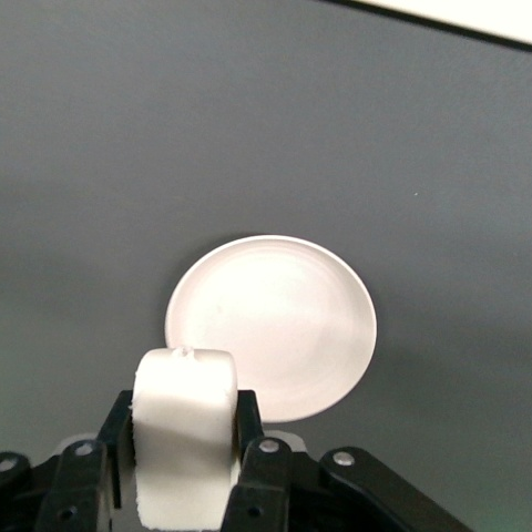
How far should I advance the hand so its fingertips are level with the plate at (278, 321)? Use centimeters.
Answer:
About 25.7 cm.
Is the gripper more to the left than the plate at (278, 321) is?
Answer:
Yes.
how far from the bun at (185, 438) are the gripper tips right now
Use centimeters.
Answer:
About 2.7 cm.
